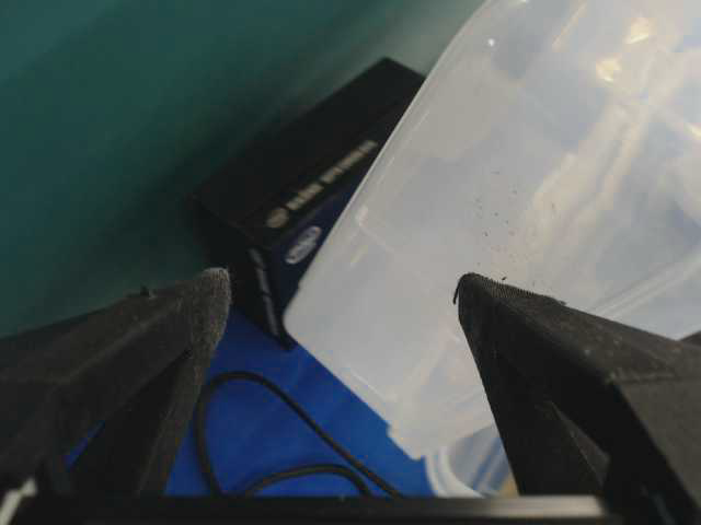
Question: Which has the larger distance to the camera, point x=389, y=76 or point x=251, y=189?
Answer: point x=389, y=76

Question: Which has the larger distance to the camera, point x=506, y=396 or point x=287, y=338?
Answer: point x=287, y=338

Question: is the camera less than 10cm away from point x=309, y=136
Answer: nope

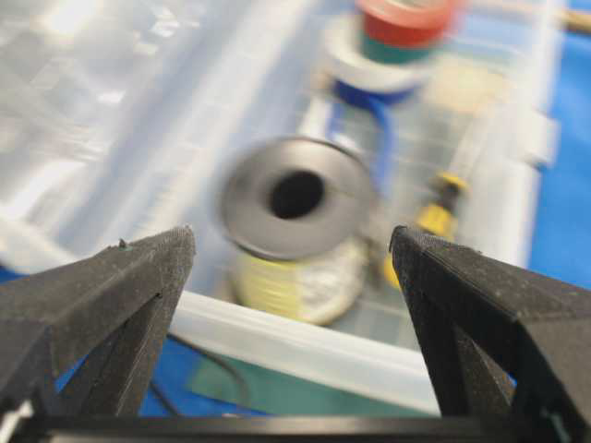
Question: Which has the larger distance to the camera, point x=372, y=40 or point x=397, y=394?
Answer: point x=372, y=40

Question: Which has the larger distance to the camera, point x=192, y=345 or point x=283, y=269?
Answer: point x=192, y=345

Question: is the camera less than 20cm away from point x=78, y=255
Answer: nope

